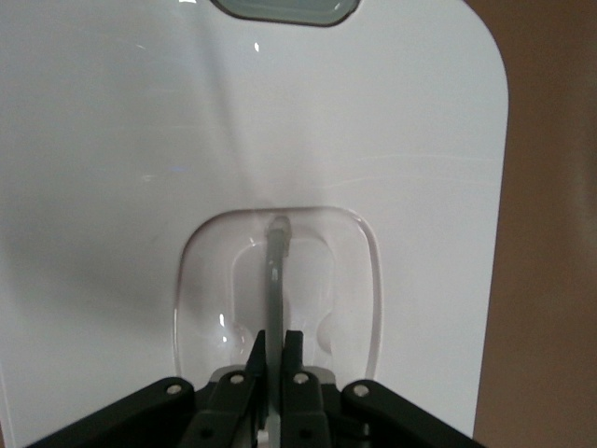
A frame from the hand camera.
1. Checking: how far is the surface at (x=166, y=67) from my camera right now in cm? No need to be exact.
Looking through the camera, the surface at (x=166, y=67) is about 20 cm away.
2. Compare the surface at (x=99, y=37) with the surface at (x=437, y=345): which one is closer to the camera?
Looking at the surface at (x=99, y=37) and the surface at (x=437, y=345), the camera sits closer to the surface at (x=99, y=37).
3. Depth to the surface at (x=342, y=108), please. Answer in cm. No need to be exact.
The scene depth at the surface at (x=342, y=108) is 23 cm.
